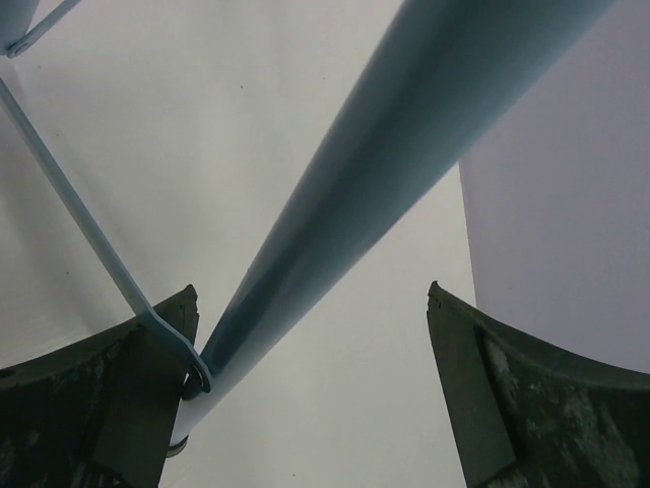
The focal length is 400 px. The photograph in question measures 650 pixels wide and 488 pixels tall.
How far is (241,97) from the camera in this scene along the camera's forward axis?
245 mm

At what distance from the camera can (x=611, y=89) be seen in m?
0.33

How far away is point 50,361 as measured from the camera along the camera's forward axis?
84 millimetres

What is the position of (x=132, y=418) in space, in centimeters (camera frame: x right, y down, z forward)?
(-4.8, 4.3, 9.8)

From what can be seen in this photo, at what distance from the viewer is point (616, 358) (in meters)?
0.39

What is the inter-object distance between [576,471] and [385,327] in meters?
0.29

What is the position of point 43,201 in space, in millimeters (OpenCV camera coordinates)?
(-129, -20, 178)

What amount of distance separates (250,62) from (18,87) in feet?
0.41

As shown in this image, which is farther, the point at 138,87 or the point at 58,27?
the point at 138,87

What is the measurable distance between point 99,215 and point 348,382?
0.734ft

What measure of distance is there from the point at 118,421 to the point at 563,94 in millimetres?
409

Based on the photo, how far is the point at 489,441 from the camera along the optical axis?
94 mm

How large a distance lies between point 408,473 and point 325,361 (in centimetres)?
18.3

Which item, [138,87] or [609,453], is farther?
[138,87]

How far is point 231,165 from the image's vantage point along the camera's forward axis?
0.798 feet

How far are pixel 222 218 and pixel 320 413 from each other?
168 millimetres

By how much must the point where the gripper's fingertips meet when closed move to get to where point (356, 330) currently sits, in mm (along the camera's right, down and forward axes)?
(30, 50, 180)

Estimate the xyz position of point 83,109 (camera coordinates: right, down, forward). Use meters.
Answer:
(-0.116, -0.065, 0.188)

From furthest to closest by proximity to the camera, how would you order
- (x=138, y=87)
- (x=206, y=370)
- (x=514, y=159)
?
1. (x=514, y=159)
2. (x=138, y=87)
3. (x=206, y=370)

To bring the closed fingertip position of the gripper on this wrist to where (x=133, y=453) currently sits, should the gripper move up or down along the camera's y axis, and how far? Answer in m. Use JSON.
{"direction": "down", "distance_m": 0.032}

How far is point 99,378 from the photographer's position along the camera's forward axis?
0.275 ft

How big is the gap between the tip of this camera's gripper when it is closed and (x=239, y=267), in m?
0.11

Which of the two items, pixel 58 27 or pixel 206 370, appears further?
pixel 58 27

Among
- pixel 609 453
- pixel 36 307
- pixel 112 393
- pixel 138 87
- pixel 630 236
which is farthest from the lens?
pixel 630 236

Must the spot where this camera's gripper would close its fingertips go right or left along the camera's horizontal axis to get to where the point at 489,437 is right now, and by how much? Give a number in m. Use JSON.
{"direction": "right", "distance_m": 0.044}

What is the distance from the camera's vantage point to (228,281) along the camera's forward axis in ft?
0.80

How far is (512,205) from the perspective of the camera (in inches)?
16.29
